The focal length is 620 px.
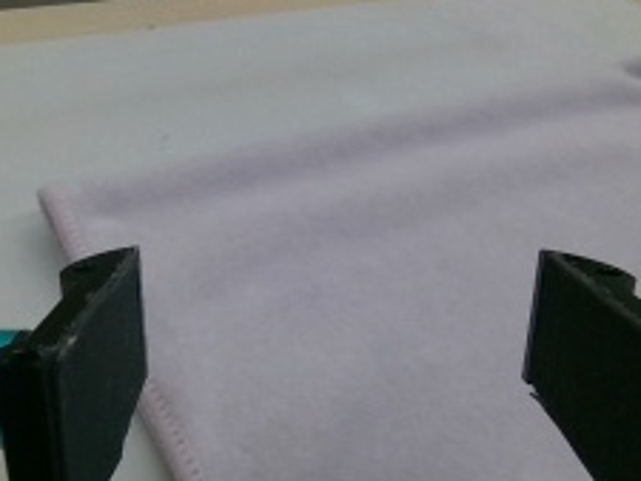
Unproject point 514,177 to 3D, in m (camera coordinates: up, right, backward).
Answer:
(0.028, 0.088, -0.291)

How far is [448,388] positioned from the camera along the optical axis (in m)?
0.20

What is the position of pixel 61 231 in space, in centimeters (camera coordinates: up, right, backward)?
(0.3, -8.9, -20.5)

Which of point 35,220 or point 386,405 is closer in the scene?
point 386,405

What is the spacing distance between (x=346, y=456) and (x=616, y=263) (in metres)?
0.15

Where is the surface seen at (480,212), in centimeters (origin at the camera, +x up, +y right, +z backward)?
(1.2, 6.7, -26.7)

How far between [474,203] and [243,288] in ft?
0.38

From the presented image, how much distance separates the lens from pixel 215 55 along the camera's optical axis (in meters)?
0.31

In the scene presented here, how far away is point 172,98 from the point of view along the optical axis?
278 mm

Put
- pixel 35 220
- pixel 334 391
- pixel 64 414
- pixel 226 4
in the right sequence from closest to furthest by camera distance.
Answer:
pixel 64 414, pixel 334 391, pixel 35 220, pixel 226 4

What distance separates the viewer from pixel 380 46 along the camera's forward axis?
36.0cm

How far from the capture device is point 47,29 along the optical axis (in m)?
0.31

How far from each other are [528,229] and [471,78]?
4.94 inches

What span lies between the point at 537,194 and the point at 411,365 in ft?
0.41

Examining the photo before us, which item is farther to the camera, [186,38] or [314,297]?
[186,38]

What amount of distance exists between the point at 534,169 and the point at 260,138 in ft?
0.43

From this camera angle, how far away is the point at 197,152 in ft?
0.83

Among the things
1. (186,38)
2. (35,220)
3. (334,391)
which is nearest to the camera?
(334,391)

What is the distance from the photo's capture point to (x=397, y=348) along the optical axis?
0.666 ft

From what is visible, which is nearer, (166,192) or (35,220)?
(35,220)

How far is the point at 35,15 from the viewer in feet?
1.10

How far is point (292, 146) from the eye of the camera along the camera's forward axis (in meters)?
0.27

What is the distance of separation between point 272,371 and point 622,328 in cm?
11.9
